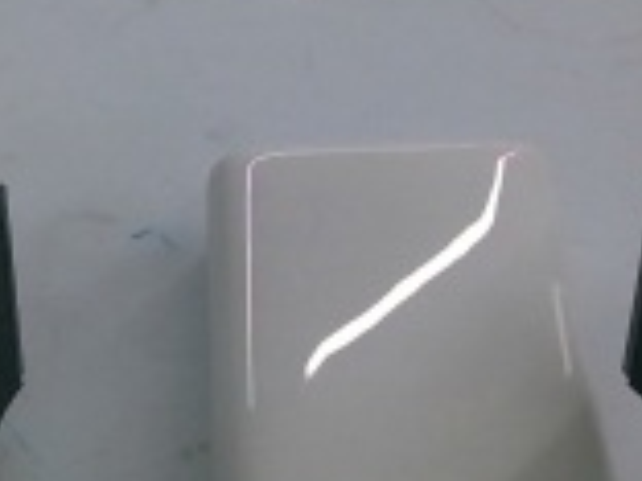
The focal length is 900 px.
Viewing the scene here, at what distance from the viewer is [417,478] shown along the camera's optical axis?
104 millimetres

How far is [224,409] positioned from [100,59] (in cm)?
7.6

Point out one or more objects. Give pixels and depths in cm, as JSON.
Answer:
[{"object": "shiny white charger", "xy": [405, 339], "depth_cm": 11.1}]

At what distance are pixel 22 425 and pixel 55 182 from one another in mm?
41

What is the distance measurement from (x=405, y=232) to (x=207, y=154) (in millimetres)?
46

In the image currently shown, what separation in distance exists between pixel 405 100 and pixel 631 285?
0.159ft

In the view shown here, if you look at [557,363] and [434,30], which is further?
[434,30]

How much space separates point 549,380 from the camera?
0.364 feet

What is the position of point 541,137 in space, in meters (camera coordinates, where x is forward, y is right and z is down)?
(0.157, 0.037, -0.018)

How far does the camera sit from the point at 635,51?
0.549 feet

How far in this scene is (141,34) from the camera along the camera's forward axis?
6.26 inches

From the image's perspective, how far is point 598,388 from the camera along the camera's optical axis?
0.455 feet

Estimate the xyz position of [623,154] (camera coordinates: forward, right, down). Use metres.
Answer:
(0.157, 0.051, -0.015)

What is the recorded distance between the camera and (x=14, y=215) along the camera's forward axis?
0.463 ft

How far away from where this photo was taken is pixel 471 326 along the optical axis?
0.11m

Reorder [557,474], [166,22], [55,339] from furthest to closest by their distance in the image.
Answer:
[166,22], [55,339], [557,474]

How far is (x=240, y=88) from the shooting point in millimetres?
156

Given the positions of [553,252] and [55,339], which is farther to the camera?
[55,339]
